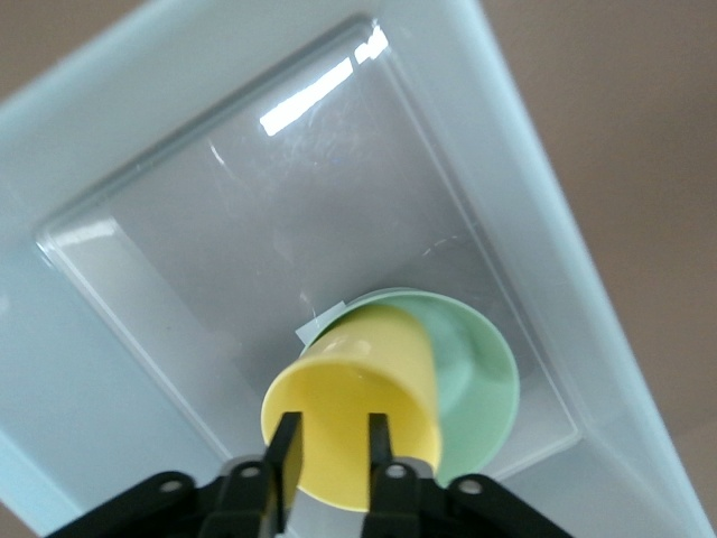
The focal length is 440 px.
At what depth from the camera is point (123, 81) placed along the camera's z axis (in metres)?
0.18

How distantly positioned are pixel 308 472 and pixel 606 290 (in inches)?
8.08

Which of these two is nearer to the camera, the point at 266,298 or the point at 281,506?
the point at 281,506

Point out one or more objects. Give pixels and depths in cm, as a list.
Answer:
- cup (359, 387): 25.7 cm
- bowl (484, 387): 25.3 cm

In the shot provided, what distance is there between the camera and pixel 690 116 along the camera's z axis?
0.776ft

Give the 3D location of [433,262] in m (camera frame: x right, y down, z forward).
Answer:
(0.042, -0.006, 0.255)

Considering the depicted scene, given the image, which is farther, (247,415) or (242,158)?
(247,415)

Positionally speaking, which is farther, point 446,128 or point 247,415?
point 247,415

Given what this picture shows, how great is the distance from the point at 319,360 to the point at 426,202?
11.6cm

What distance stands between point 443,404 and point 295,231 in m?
0.14

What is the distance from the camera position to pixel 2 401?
0.26 meters

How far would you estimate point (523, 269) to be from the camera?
25.8 cm

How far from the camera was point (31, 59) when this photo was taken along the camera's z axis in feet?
0.72

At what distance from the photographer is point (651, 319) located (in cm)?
27.3

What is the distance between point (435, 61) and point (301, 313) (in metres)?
0.16

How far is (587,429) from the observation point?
0.959 ft

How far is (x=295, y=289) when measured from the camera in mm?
258

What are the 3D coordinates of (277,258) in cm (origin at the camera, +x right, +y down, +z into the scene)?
(-4.9, -0.9, 25.2)
